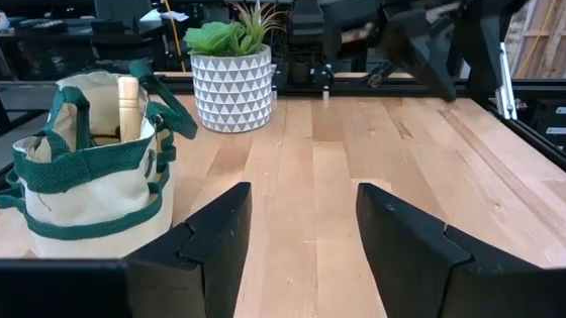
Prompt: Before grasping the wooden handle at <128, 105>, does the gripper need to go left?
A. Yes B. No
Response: A

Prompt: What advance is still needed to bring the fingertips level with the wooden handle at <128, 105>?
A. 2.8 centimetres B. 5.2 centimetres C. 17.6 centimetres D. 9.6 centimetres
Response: C

